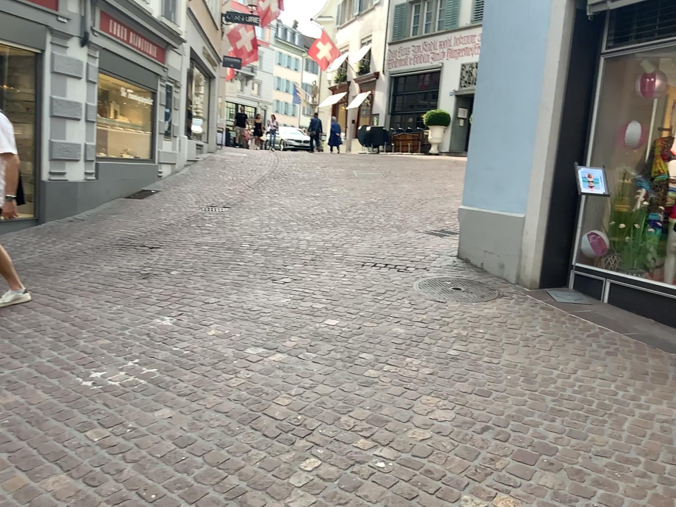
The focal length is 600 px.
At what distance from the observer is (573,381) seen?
3.41 meters

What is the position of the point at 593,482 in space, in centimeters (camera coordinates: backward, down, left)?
(-238, 91, -102)

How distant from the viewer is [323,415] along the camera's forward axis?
2919 mm

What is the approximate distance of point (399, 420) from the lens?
2868 millimetres

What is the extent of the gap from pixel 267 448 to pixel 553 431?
1.33 meters

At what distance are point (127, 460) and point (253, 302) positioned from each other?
2347 mm

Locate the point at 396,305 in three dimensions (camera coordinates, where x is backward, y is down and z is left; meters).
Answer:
(-4.80, 0.42, -0.47)

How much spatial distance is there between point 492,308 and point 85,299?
333 cm

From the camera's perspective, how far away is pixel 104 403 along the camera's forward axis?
3053 mm

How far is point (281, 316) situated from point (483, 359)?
1537 mm

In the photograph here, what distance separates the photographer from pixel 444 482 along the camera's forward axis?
235cm

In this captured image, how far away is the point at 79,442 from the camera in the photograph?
8.73 feet

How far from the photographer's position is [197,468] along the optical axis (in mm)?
2447

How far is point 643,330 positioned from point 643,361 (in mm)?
793

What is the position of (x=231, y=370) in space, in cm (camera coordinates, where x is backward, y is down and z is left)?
(-348, 68, 63)

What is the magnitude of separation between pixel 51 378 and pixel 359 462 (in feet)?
6.38

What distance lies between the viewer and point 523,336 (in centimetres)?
419

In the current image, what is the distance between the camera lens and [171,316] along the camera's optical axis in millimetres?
4472
